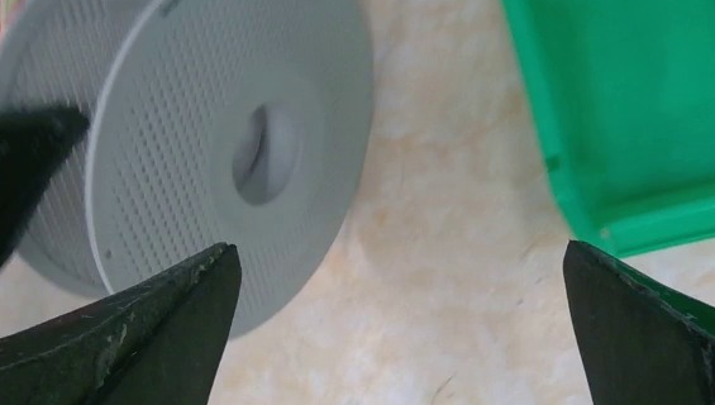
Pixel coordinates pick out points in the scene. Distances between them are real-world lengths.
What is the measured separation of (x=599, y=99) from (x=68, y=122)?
0.264 meters

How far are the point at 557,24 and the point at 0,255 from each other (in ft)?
0.951

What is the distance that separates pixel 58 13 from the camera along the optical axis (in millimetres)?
235

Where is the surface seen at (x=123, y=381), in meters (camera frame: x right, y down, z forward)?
(-0.037, 0.029, 0.094)

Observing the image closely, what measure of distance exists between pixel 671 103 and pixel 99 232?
0.278 metres

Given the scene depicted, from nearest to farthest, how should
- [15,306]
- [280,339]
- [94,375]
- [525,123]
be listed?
[94,375]
[525,123]
[280,339]
[15,306]

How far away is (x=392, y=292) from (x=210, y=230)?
0.523 feet

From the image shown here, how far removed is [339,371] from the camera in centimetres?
39.3

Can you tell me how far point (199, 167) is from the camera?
0.231 metres

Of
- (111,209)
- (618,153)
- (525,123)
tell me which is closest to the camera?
(111,209)

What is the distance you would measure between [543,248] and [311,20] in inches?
7.25

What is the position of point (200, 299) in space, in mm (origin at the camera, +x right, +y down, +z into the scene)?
(-34, 21, 125)

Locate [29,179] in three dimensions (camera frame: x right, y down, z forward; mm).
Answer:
(-130, -10, 232)

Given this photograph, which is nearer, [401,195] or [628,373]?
[628,373]

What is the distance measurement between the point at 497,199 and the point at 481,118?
51 mm

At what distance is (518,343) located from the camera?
0.330m

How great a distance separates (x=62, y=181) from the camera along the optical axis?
245 mm

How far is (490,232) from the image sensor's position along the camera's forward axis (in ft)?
1.094

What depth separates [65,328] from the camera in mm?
93

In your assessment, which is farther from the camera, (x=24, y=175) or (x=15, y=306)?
(x=15, y=306)

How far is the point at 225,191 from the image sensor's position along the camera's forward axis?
0.247m

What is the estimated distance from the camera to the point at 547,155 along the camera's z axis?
239 mm

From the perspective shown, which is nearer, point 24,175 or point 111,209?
point 111,209
